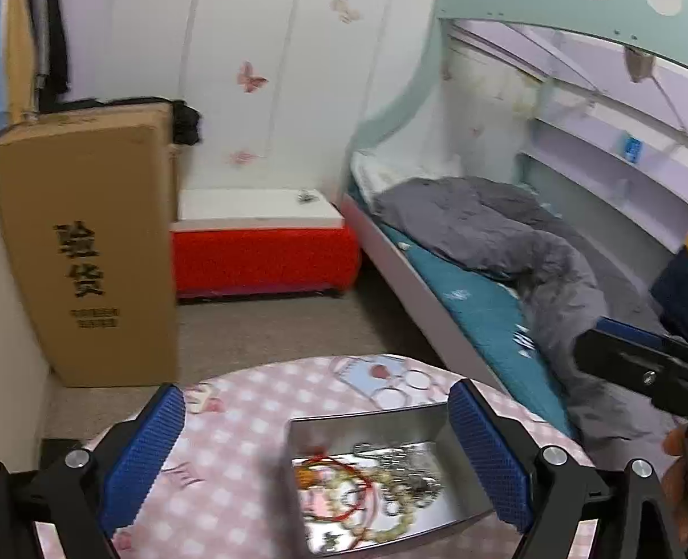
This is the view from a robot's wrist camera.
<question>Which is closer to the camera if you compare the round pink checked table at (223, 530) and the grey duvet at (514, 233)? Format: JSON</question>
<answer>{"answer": "round pink checked table"}</answer>
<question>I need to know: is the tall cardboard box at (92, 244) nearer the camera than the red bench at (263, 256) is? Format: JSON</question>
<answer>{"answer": true}</answer>
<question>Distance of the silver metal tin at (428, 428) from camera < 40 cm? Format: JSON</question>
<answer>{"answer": true}</answer>
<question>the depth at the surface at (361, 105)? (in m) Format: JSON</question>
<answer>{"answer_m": 1.431}</answer>
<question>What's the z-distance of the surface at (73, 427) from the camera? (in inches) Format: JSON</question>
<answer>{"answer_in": 30.3}</answer>
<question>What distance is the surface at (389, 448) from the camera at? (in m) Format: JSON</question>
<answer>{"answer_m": 0.274}</answer>
